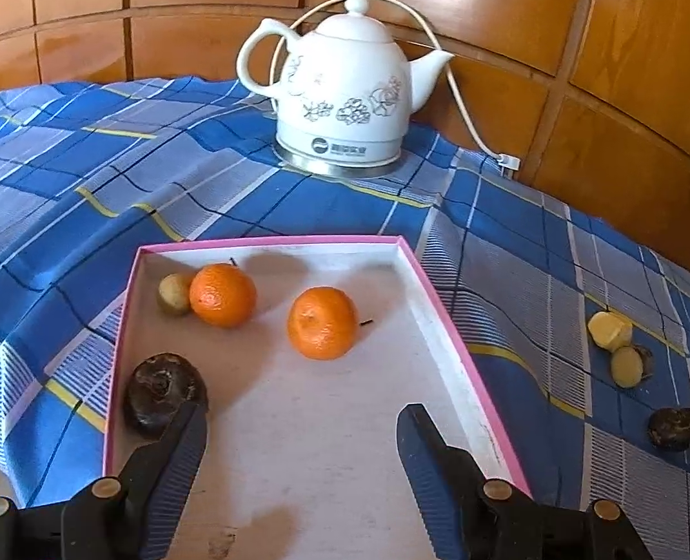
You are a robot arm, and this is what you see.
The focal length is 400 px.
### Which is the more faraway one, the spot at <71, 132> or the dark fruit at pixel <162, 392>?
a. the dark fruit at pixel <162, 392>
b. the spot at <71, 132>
b

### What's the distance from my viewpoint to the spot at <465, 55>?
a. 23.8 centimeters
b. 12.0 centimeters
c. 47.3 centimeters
c

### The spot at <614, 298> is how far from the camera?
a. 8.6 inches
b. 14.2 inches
b

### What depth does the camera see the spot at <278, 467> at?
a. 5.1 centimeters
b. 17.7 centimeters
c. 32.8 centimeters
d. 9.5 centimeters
b

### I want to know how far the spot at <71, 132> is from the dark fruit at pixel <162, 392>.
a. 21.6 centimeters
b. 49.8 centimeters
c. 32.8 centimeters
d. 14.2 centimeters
b

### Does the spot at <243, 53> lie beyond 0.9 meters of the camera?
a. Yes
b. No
b

